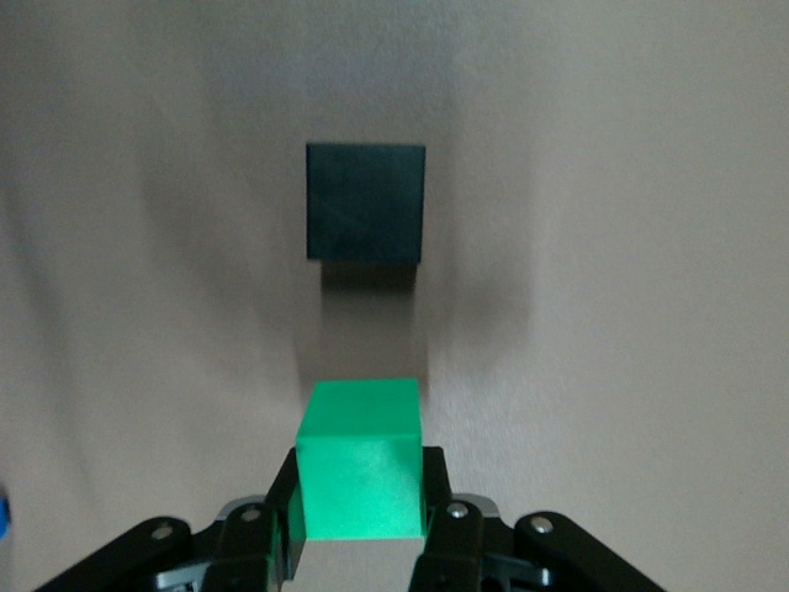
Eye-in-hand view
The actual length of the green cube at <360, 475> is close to 5 centimetres.
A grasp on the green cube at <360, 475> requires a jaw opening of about 3 centimetres.
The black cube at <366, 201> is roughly 3 centimetres across.
